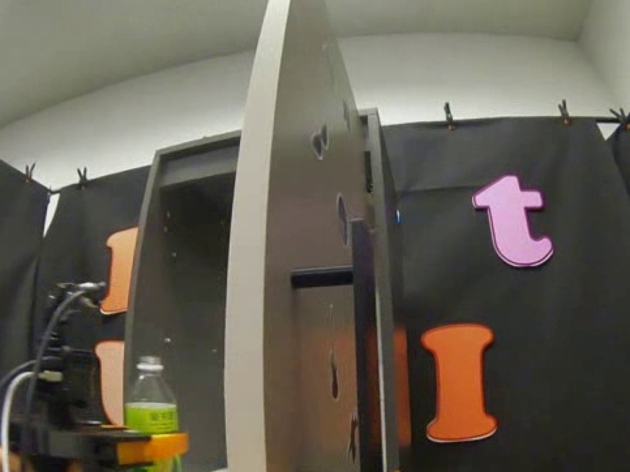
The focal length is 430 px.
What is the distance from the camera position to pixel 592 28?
5.505ft

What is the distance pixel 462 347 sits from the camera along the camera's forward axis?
0.893 metres

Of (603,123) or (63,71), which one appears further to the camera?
(63,71)

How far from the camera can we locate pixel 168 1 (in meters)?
1.906

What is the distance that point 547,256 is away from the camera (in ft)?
3.005

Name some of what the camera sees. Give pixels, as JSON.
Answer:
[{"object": "door handle", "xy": [361, 368]}]

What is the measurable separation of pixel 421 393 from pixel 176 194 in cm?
71.9

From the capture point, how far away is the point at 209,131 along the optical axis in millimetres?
2030

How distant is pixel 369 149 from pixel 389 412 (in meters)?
0.410

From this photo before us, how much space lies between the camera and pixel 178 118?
7.063ft

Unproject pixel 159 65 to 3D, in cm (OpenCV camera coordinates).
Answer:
(-103.5, -130.4, 245.1)

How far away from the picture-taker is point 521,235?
3.145 ft

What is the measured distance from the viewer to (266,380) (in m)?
0.131

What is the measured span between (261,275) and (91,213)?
1594mm

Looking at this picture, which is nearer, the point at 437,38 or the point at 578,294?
the point at 578,294

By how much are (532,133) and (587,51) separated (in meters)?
1.458

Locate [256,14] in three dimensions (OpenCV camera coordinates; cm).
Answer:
(-35.2, -143.4, 206.6)

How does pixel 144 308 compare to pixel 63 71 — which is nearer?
pixel 144 308
